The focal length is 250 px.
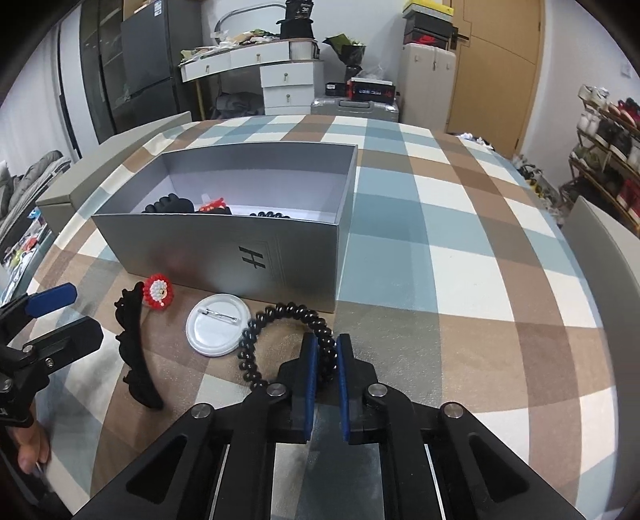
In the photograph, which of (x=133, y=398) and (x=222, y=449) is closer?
(x=222, y=449)

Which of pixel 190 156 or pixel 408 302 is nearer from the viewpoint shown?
pixel 408 302

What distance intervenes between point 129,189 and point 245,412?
197 millimetres

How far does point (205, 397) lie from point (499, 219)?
11.83 inches

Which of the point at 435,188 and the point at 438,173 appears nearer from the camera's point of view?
the point at 435,188

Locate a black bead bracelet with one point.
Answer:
[260, 332]

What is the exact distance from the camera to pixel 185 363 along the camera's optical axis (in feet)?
0.391

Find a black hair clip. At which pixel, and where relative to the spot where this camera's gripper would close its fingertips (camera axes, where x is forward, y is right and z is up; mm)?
(134, 348), offset (-18, -119, -7)

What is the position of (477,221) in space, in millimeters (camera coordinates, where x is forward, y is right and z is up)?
(208, 149, 56)

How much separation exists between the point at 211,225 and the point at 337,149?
10.5 cm

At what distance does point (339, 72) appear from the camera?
1353 millimetres

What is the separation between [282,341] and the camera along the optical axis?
5.18 inches

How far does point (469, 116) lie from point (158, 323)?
2.241 meters

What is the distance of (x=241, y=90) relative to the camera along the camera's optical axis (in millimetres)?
1493

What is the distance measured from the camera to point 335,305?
137 mm

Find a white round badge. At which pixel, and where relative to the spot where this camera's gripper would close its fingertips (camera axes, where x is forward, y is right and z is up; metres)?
[218, 330], offset (0.003, -0.065, 0.006)

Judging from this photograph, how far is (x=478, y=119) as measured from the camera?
1417 mm

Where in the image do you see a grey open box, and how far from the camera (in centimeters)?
[224,248], 11.6 centimeters

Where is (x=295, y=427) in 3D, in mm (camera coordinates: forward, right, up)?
(66, -10, -46)

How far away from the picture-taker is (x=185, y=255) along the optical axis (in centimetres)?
12.6

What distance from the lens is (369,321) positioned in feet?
0.461
